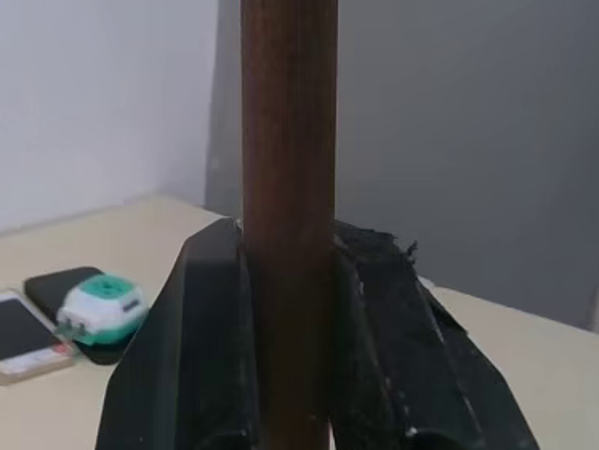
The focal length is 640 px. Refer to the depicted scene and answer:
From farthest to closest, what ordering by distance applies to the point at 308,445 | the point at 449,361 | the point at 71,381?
the point at 71,381, the point at 308,445, the point at 449,361

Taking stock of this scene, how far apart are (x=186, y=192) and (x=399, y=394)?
839 mm

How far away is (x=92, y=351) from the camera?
0.45 meters

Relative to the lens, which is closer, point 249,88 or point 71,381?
point 249,88

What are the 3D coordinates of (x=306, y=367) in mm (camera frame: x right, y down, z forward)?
(1, 19, 87)

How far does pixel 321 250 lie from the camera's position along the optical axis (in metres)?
0.08

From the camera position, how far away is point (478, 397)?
66mm

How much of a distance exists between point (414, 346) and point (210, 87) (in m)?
0.84

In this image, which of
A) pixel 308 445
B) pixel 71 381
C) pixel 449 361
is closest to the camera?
pixel 449 361

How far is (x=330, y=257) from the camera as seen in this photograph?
0.09m

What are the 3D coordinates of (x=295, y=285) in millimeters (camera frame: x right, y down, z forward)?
(-1, 8, 84)

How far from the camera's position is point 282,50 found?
0.08m

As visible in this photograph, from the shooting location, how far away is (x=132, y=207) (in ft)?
2.58

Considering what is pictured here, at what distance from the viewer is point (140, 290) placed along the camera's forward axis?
0.48 meters

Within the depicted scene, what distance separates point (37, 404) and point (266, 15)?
390mm

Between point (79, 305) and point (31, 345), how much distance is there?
46mm

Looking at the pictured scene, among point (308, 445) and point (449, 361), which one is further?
point (308, 445)

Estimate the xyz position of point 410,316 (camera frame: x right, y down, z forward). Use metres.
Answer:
(0.012, 0.010, 0.073)

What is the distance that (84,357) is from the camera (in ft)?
1.50

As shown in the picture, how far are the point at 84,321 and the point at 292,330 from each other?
394 mm

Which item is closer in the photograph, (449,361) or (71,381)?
(449,361)

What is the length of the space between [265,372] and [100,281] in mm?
419

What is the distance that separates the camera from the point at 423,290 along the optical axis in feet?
0.26
